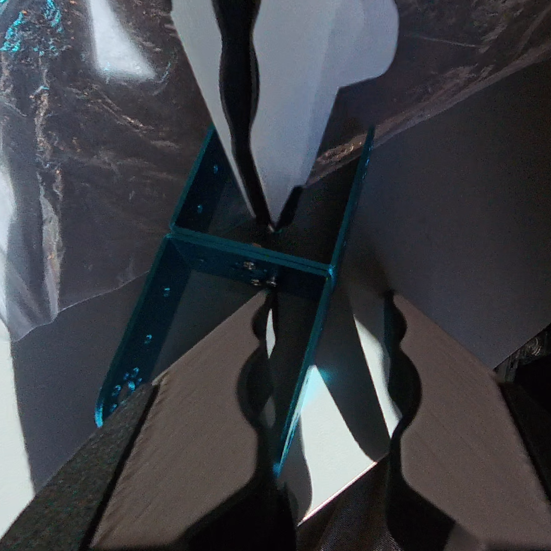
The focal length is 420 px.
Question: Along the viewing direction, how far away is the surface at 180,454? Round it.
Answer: 8 cm

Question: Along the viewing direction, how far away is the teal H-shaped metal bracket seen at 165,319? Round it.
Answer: 15 cm

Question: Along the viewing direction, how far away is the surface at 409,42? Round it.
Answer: 20 cm

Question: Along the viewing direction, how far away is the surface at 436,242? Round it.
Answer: 16 cm

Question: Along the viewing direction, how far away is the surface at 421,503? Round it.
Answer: 6 cm

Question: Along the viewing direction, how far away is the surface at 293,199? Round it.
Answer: 14 cm

